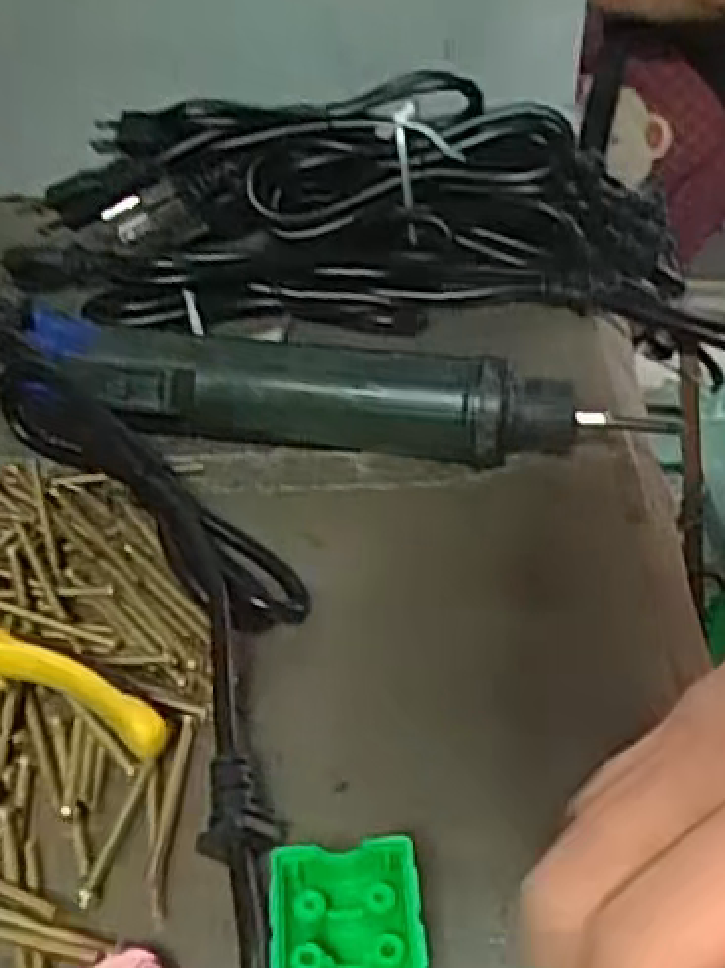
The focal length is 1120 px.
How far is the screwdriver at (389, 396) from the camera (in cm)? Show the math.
Opposite edges: (35, 350), (676, 421)
True size across the view ≈ 25.8 cm
Size in the image = √((676 - 35)² + (421 - 350)²) = 645 px
Distance from the camera = focal length · true size / size in the image = 1120 · 25.8 / 645 = 44.8 cm
